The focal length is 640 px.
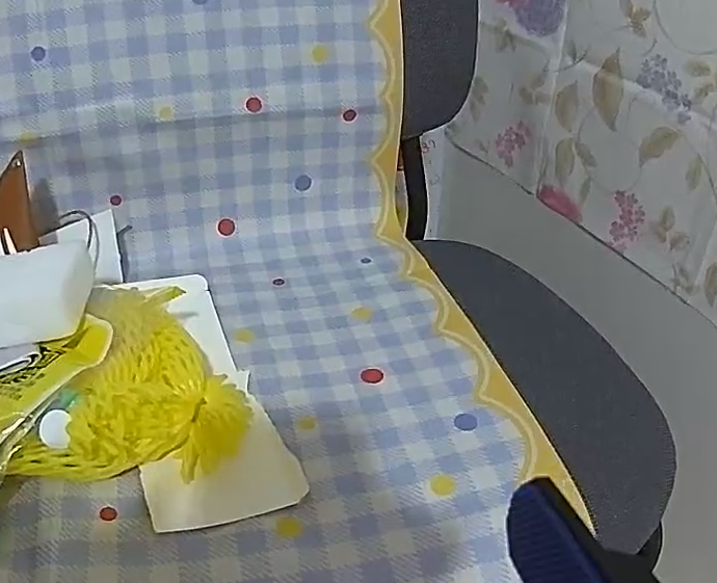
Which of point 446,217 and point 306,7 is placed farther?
point 446,217

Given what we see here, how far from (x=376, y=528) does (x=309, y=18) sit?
387 millimetres

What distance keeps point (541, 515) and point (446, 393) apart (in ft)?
1.046

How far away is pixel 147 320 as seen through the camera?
1.219 ft

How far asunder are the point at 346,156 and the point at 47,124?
0.255 meters

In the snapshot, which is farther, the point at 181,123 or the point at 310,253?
the point at 310,253

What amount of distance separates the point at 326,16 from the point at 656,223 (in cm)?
39.2

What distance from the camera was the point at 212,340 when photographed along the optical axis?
0.443 m

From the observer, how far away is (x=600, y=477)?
1.176 feet

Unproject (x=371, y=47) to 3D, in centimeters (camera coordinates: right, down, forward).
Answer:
(1.6, -20.4, 51.3)

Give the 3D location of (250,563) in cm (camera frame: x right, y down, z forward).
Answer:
(-5.1, 13.7, 30.0)

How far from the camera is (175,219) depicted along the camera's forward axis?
1.757ft

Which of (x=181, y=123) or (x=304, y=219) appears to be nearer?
(x=181, y=123)

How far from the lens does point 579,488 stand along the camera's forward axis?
0.350 metres

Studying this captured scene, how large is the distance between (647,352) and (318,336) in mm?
422

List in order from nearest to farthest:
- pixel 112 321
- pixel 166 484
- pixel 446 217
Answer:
pixel 166 484 → pixel 112 321 → pixel 446 217

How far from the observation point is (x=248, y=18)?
1.555 ft

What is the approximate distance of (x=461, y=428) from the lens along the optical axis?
15.29 inches

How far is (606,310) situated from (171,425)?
567 mm

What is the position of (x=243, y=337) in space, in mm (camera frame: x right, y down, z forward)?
(-82, 33, 454)

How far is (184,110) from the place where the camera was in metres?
0.483

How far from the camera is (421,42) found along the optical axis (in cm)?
52.4

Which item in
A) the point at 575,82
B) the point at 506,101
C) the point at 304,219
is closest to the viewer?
the point at 304,219
